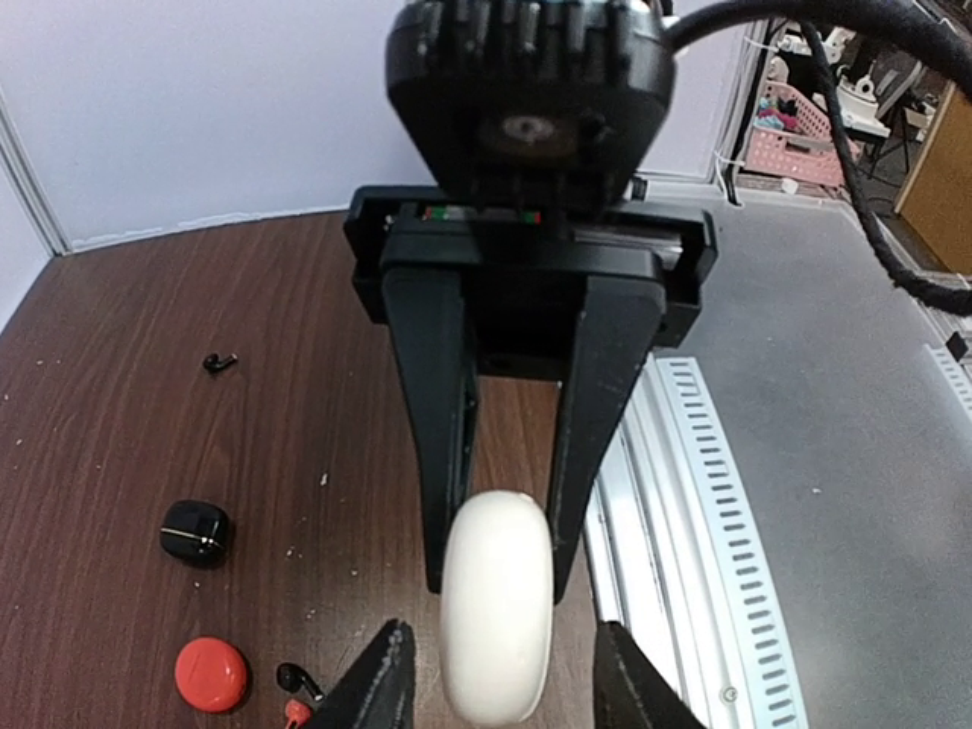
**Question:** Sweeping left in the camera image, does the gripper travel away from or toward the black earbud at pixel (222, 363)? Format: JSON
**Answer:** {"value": "toward"}

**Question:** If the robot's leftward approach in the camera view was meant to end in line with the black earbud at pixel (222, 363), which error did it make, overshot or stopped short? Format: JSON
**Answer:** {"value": "stopped short"}

